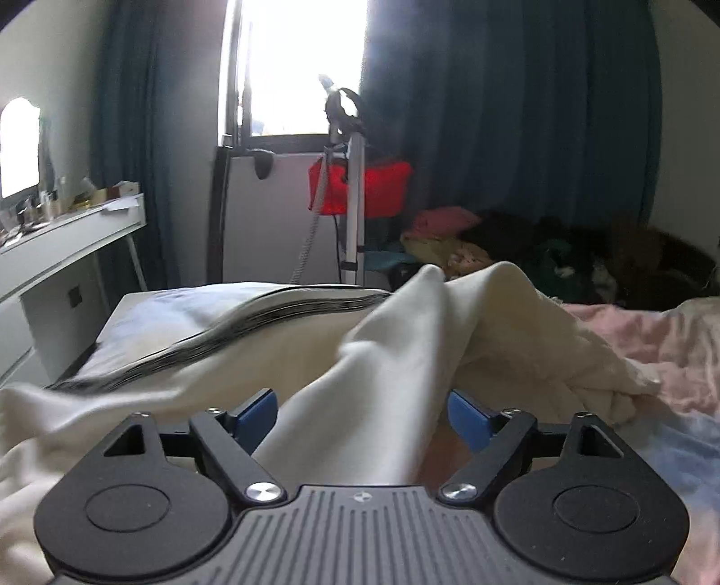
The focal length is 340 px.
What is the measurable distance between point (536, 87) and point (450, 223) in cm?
87.6

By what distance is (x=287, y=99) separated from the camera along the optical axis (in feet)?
4.720

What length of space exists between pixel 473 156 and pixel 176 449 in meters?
1.589

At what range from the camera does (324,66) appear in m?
1.338

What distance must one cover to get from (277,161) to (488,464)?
1643 millimetres

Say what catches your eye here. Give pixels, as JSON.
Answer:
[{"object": "cream garment", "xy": [361, 360]}]

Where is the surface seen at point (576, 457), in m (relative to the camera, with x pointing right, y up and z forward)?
(0.051, -0.036, 0.063)

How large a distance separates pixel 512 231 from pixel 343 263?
68.5 centimetres

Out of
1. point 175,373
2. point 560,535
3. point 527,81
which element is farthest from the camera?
point 527,81

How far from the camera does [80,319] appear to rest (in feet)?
4.150

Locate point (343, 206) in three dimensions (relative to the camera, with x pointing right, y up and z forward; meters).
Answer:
(-0.070, 0.343, 1.079)

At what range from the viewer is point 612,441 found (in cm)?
6.9

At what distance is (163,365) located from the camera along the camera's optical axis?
0.238 meters

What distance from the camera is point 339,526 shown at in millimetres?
50

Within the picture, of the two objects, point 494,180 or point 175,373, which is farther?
point 494,180

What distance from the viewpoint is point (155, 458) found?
0.062m

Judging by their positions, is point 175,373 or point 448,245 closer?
point 175,373

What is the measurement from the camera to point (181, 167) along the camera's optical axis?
1.469 m
